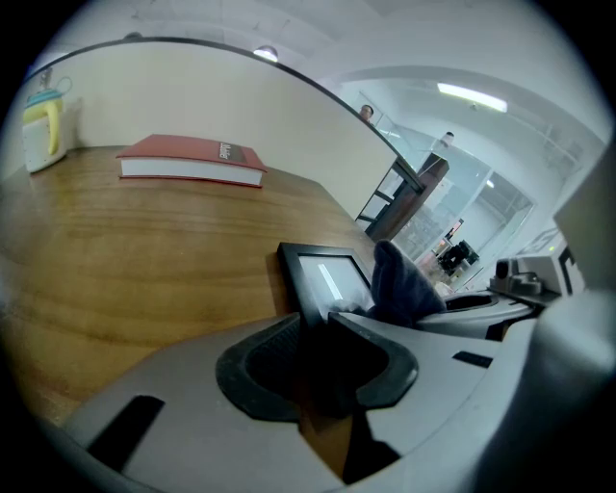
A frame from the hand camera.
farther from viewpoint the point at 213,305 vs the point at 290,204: The point at 290,204
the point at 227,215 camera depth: 168 mm
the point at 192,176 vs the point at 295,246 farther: The point at 192,176
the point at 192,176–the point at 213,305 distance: 214 mm
